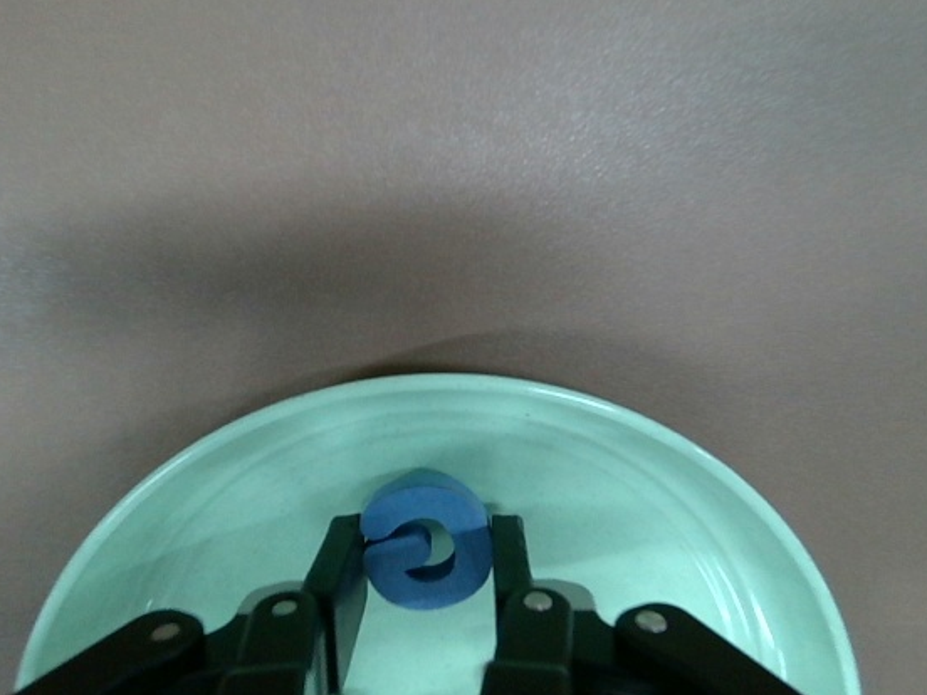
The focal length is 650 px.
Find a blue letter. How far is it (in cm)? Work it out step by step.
Pixel: (418, 544)
Edge pixels: (420, 470), (432, 607)
Size in pixels = sqrt((432 - 420)^2 + (607 - 470)^2) = 138 px
Actual size: about 3.1 cm
Depth = focal length * actual size / size in pixels = 650 * 3.1 / 138 = 14.6 cm
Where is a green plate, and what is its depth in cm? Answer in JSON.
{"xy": [667, 489], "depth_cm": 16.0}
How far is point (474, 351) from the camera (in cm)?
16.1
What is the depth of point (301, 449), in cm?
15.8
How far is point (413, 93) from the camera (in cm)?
15.0
